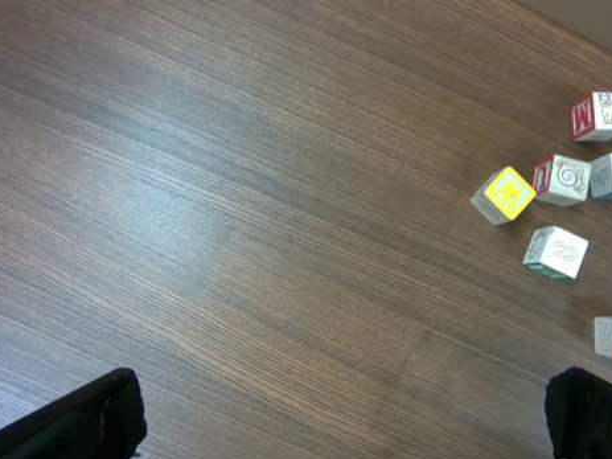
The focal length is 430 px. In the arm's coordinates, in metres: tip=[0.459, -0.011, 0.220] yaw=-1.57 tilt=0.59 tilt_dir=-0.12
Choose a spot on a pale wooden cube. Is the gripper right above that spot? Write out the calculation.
Pale wooden cube: at (561, 172)
Spot straight below the gripper: (324, 323)
Gap right in the image ≈ 0.173 m
Gap up in the image ≈ 0.114 m
Image right, in the arm's axes = (cos(yaw), sin(yaw)) = (cos(-1.57), sin(-1.57)) = (0.001, -1.000)
Image up, in the arm's axes = (-sin(yaw), cos(yaw)) = (1.000, 0.001)
Move = gap right · image right + gap up · image up = 0.173 · (0.001, -1.000) + 0.114 · (1.000, 0.001) = (0.114, -0.173) m
New position = tip + move = (0.459, -0.011) + (0.114, -0.173) = (0.573, -0.184) m
Length of the move = √(0.114² + (-0.173)²) = 0.207 m
Lined up (within 0.02 m)? 0.207 ≥ 0.02, so no
